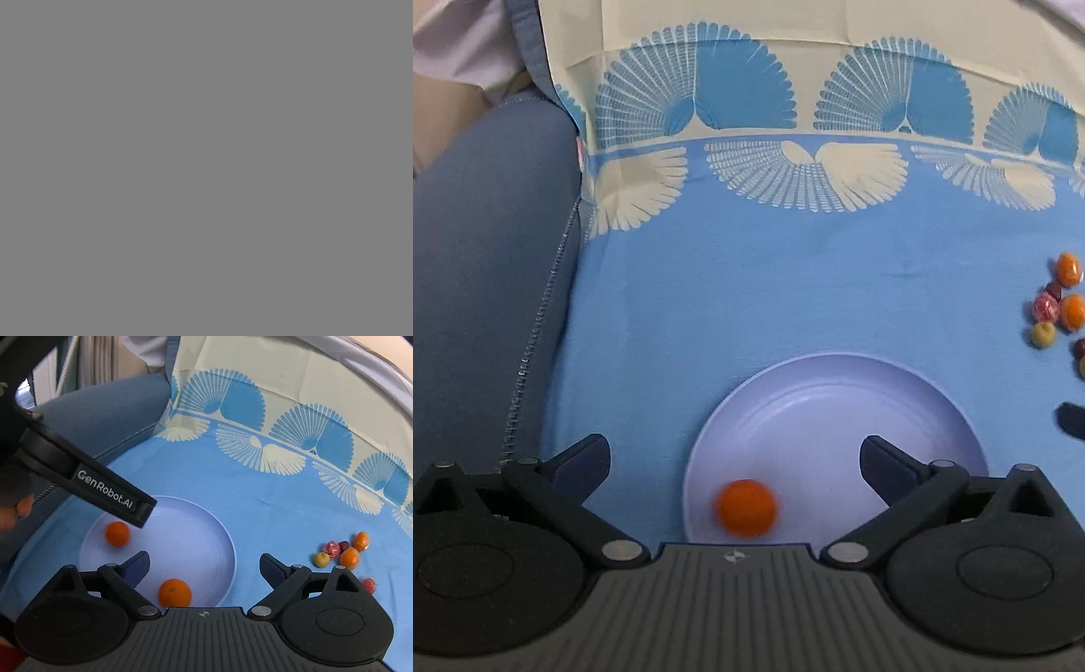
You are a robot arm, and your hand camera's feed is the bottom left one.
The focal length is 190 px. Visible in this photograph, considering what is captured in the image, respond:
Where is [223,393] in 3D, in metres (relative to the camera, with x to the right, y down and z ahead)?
(0.051, -0.334, 0.490)

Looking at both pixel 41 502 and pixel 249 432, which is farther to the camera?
pixel 249 432

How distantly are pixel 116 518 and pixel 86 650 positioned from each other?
9.96 inches

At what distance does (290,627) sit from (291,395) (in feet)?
1.878

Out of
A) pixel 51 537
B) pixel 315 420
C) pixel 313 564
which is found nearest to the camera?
pixel 51 537

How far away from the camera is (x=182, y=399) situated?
51.8cm

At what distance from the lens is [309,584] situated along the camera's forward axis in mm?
79

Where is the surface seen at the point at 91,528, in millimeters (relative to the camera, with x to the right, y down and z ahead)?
(-155, 26, 231)

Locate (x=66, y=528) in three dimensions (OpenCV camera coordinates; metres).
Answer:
(-0.219, 0.030, 0.246)

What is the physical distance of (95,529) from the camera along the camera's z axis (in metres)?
0.235

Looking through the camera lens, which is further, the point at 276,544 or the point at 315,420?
the point at 315,420

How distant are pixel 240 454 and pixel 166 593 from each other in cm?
39.7

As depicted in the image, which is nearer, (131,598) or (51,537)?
(131,598)

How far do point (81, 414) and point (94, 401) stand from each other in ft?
0.189

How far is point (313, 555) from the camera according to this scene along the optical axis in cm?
28.0

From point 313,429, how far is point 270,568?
1.689 feet

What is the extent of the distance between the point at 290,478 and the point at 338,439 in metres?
0.231

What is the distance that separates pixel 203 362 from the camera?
45.5cm

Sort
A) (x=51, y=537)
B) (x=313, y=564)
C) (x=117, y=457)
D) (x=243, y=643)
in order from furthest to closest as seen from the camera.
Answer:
(x=117, y=457) → (x=313, y=564) → (x=51, y=537) → (x=243, y=643)

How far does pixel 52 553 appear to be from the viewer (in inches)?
8.26

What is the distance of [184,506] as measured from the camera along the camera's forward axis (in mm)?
296

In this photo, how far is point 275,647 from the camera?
3.9 centimetres

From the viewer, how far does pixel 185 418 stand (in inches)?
21.30
